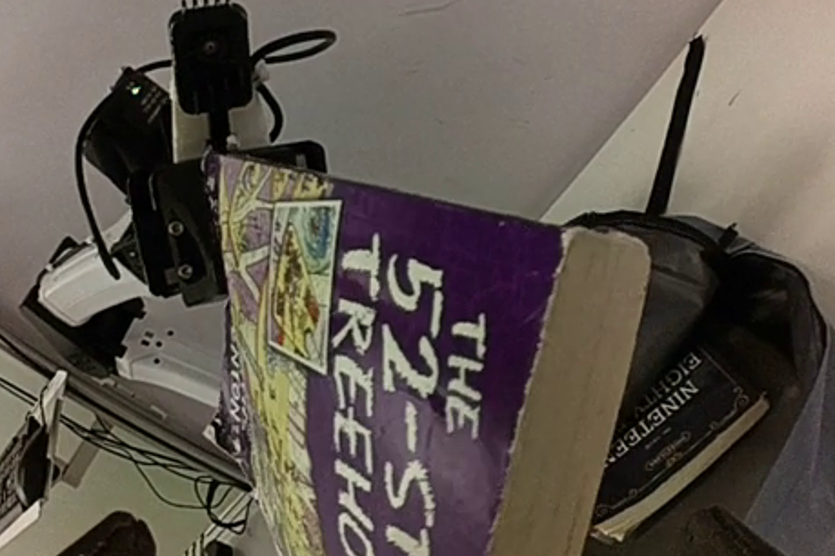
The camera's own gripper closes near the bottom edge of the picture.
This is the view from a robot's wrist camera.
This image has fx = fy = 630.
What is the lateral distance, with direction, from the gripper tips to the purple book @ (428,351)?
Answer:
Left 0.1 centimetres
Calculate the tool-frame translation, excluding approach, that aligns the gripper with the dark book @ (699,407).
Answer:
Right 19.2 centimetres, then down 19.8 centimetres
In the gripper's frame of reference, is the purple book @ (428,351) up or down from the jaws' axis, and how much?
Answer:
Up 2.6 centimetres
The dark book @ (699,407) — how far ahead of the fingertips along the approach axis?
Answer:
24.1 centimetres
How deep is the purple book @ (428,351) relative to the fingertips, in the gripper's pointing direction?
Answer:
2.0 centimetres
